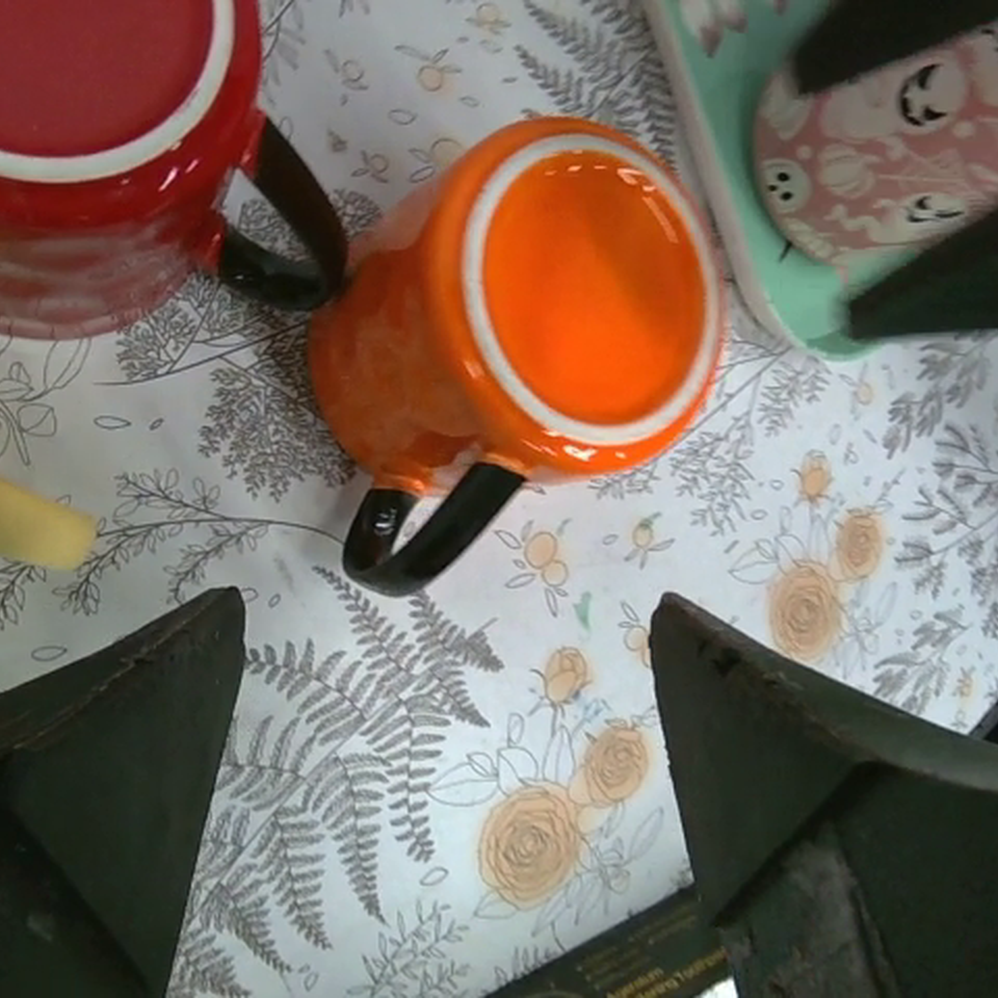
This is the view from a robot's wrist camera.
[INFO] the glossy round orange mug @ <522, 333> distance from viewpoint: 17 cm.
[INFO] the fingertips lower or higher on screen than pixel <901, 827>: Higher.
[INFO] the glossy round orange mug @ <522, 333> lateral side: Right.
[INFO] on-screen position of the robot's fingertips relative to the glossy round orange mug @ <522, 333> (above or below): Below.
